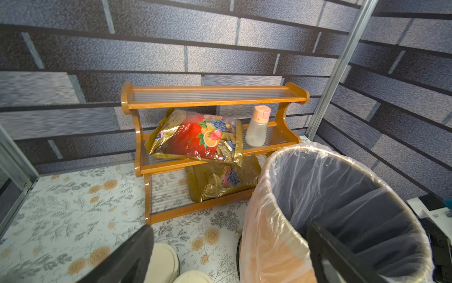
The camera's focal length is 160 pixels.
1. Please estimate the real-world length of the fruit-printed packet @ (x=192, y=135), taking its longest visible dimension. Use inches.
9.3 inches
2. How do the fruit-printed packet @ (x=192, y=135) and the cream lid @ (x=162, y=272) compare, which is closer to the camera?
the cream lid
